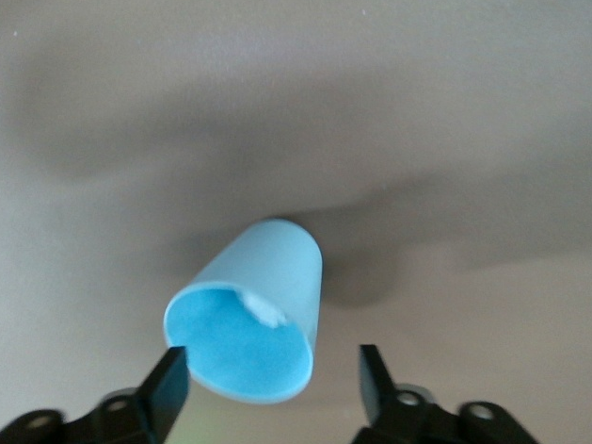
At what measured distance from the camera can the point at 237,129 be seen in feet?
0.681

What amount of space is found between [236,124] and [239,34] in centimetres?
4.6

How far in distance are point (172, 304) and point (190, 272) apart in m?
0.106

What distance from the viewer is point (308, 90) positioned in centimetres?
18.9

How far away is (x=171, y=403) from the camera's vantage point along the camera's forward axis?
13.3 cm

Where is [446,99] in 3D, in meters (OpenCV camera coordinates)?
(0.075, -0.061, 0.180)

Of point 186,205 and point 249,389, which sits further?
point 186,205

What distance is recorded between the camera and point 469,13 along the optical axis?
0.161m

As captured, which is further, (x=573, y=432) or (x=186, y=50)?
(x=573, y=432)

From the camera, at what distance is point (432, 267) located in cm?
22.5

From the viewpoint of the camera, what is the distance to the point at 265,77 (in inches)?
7.50

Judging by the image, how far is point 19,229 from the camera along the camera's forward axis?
0.278 meters

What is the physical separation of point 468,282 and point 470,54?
131mm

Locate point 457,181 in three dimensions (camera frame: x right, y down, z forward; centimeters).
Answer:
(8.8, -2.2, 19.7)

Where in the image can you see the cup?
(264, 306)

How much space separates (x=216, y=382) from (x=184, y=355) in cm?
3.1

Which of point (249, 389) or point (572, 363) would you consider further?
point (572, 363)

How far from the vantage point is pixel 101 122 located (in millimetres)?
223
